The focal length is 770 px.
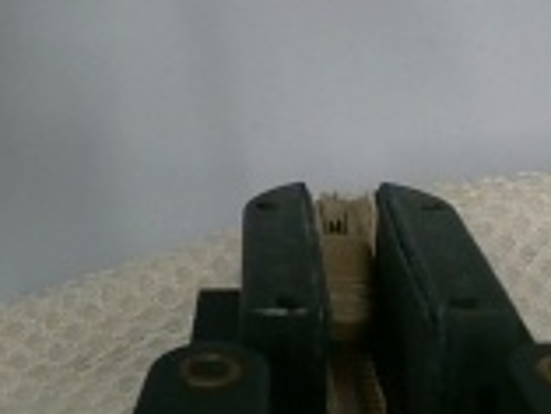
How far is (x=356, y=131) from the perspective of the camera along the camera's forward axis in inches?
5.67

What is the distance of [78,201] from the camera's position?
0.14 metres

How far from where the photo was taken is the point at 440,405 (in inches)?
2.85

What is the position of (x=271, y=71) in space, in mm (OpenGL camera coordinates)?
(-1, 26, -147)

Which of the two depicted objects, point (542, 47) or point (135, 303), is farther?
point (542, 47)

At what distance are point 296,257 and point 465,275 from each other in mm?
18

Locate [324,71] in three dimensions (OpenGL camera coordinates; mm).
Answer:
(9, 26, -147)

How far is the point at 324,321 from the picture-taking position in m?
0.07

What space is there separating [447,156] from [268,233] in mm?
65

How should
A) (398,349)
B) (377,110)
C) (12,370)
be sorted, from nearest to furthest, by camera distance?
(398,349) → (12,370) → (377,110)

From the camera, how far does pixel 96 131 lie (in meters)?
0.15

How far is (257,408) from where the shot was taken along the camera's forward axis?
2.49 inches

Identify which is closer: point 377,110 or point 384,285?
point 384,285

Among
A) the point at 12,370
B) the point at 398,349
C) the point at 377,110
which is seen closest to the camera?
the point at 398,349

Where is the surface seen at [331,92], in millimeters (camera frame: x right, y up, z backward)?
(11, 22, -146)

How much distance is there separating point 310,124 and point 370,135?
0.01 meters

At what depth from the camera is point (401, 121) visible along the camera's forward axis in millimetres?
144

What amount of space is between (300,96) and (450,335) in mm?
83

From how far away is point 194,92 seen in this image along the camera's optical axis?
0.15m

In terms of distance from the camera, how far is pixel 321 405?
0.07m

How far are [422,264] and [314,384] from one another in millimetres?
17

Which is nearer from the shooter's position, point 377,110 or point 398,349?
point 398,349
